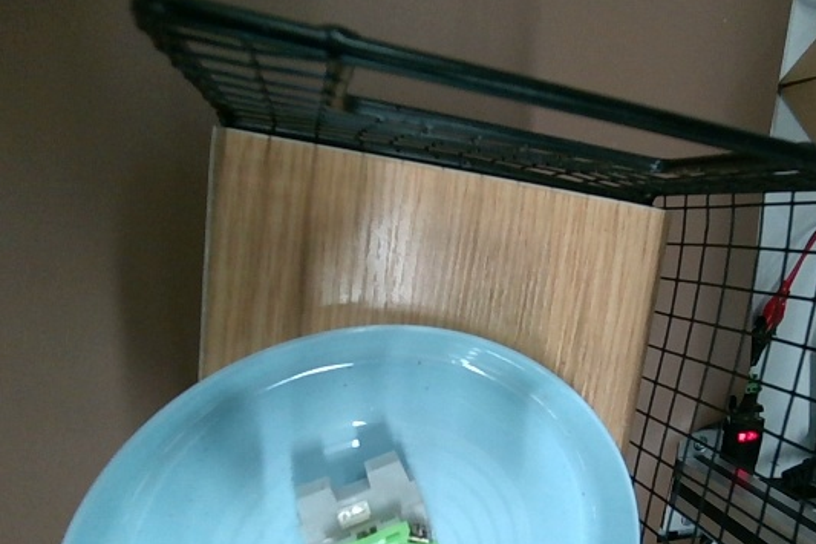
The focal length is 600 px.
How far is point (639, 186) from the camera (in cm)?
21.1
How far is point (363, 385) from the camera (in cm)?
18.5
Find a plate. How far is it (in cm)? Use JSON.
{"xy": [515, 465], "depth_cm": 21.2}
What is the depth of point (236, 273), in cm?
17.7
